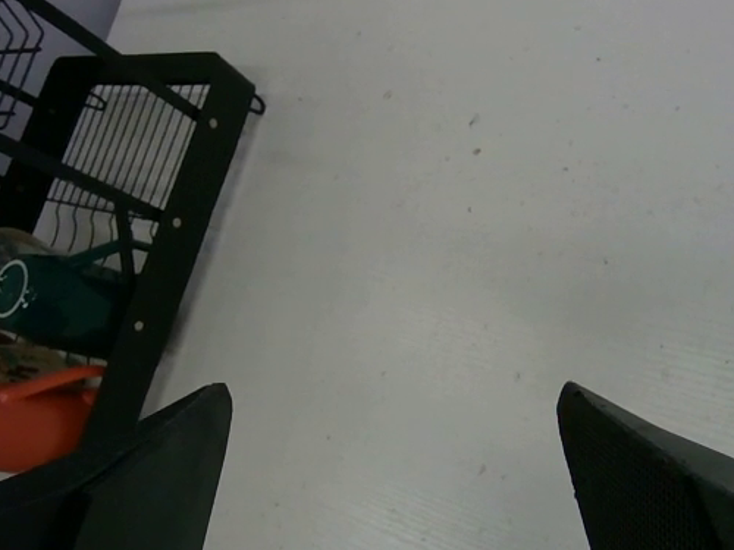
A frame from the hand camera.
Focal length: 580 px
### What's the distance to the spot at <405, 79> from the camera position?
49.2 centimeters

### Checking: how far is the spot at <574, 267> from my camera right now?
37.2 centimeters

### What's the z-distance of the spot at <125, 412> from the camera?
50.1 centimeters

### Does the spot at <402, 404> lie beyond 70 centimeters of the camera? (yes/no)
no

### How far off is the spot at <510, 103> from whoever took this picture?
43.3 centimeters

